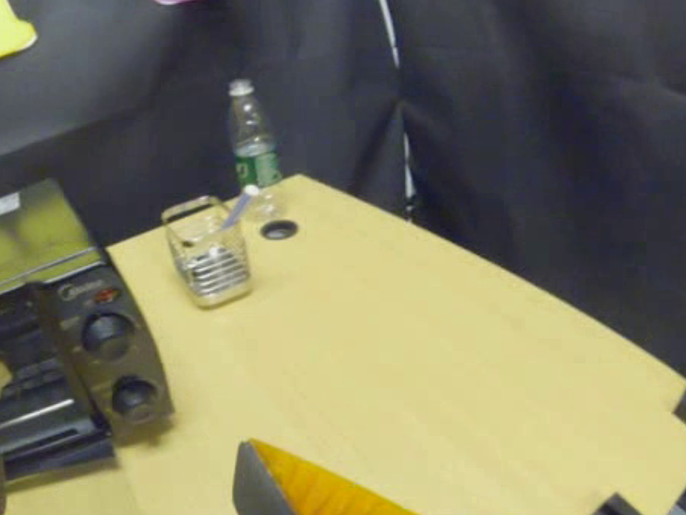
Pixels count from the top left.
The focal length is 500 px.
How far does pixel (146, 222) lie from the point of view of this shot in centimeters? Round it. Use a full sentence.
From where the picture was taken, pixel (146, 222) is about 80 centimeters away.

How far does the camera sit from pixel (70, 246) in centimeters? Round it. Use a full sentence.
In this image, the depth of pixel (70, 246) is roughly 31 centimeters.

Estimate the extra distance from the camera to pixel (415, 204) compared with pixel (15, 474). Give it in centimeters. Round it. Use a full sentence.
Pixel (415, 204) is more remote from the camera than pixel (15, 474) by 98 centimeters.

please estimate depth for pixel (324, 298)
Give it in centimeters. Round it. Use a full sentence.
The camera is separated from pixel (324, 298) by 53 centimeters.

